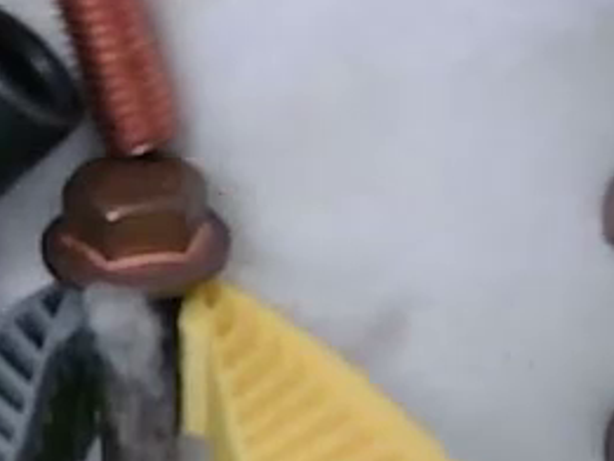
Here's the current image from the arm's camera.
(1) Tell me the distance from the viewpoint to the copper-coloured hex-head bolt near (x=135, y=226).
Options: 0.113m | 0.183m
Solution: 0.113m
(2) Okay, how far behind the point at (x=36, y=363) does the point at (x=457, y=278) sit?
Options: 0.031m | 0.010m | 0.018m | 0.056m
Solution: 0.031m
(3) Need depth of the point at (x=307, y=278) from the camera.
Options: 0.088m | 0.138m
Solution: 0.138m
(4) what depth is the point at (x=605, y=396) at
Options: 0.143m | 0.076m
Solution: 0.143m
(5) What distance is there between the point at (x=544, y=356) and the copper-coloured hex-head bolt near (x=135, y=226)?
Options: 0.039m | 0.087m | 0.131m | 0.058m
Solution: 0.058m
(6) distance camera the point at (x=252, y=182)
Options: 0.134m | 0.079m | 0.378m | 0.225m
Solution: 0.134m
